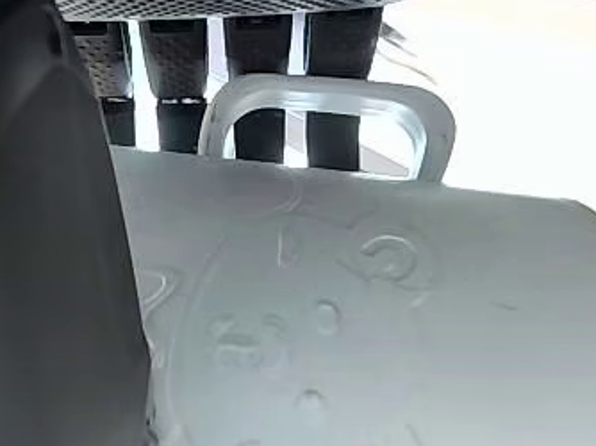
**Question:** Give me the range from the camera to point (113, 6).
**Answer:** Approx. 8.7 centimetres.

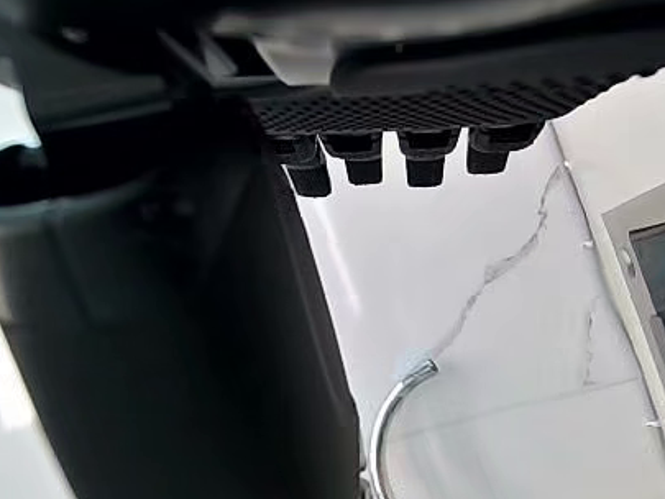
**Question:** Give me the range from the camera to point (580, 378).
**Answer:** Approx. 52.4 centimetres.

